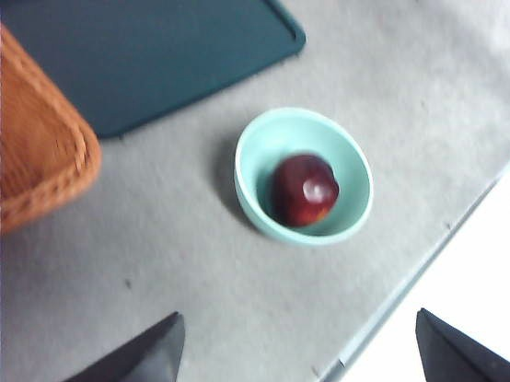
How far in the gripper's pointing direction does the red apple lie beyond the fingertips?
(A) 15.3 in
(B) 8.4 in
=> (B) 8.4 in
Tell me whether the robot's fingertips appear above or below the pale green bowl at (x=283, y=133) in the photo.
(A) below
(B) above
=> (A) below
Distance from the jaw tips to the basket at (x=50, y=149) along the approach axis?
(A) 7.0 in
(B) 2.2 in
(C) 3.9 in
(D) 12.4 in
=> (A) 7.0 in
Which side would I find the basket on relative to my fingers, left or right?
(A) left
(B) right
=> (A) left
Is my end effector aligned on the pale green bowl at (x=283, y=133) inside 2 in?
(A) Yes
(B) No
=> (A) Yes
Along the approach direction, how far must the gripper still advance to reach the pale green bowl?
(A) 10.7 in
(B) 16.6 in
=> (A) 10.7 in
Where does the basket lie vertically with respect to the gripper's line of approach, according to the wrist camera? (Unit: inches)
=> up by 0.7 in
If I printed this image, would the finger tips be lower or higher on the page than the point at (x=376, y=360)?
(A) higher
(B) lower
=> (A) higher
